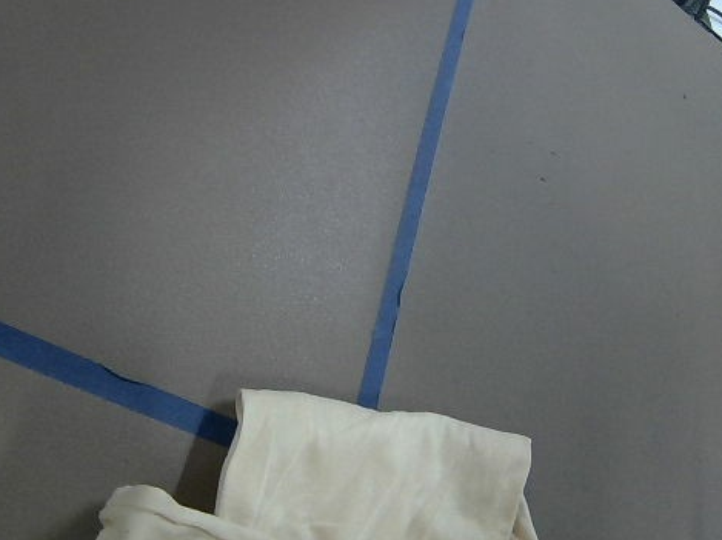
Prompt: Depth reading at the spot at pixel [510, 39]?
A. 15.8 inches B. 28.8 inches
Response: A

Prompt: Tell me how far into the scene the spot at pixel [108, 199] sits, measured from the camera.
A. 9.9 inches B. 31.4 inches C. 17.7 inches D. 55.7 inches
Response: A

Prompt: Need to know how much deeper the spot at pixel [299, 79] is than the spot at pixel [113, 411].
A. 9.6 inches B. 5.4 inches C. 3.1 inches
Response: C

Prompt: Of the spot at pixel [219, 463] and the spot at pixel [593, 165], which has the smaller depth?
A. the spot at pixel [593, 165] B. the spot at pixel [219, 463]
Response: B

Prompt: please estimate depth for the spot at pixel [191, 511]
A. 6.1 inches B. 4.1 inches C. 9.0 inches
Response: C

